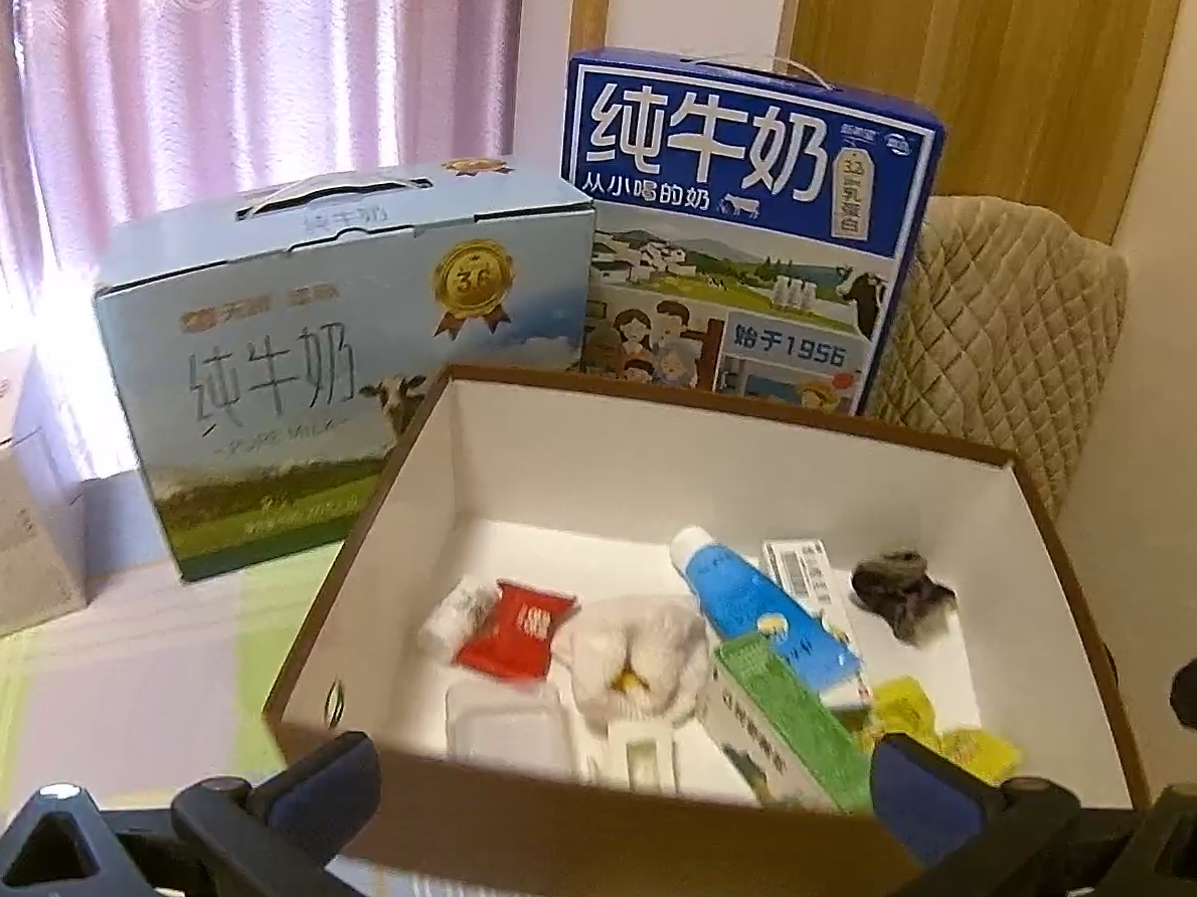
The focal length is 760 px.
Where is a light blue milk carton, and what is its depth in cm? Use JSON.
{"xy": [276, 333], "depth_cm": 34.2}
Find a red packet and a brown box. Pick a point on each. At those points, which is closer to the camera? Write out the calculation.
Red packet: pixel (510, 646), depth: about 39.3 cm
Brown box: pixel (560, 482), depth: about 45.4 cm
Compare the depths: 39.3 < 45.4
Closer to the camera: red packet
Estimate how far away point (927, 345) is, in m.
0.617
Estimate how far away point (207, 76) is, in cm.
88.9
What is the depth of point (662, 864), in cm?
26.5
